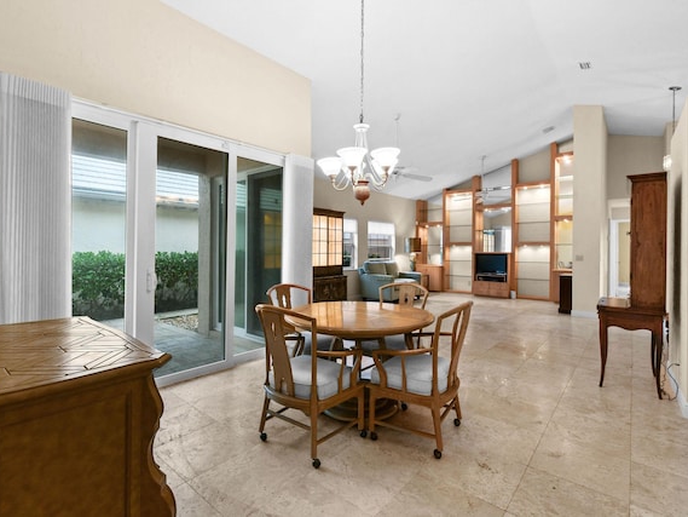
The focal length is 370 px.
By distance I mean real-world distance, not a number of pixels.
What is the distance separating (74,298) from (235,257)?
148 centimetres

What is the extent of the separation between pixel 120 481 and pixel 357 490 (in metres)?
1.28

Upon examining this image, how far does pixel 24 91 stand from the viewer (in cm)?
239

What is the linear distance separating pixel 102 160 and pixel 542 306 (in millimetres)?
8435

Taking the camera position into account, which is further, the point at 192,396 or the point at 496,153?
the point at 496,153

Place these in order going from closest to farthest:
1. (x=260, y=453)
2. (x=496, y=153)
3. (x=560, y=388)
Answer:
(x=260, y=453) < (x=560, y=388) < (x=496, y=153)

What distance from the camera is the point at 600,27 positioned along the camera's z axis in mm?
4342

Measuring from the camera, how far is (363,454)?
2.25 m

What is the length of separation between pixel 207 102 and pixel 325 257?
4.26 m

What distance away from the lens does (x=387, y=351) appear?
2.30 metres

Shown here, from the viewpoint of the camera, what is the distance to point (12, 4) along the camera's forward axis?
7.88 ft

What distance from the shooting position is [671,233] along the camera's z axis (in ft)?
11.3

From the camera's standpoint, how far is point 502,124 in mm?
7264

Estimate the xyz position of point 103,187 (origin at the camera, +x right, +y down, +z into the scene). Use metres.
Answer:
(-1.98, -0.59, 2.98)

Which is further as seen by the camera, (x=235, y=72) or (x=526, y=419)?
(x=235, y=72)

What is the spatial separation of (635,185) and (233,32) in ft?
13.1

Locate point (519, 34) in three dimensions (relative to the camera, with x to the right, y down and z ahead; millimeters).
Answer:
(2100, -2688, 4501)

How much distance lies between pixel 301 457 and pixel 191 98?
317 centimetres

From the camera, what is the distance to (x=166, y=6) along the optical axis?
10.4ft

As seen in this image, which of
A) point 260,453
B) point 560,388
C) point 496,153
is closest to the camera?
point 260,453

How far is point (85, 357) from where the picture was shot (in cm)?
106

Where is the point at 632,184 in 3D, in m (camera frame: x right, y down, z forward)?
(2.57, -0.66, 3.37)

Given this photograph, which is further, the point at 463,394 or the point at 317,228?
the point at 317,228
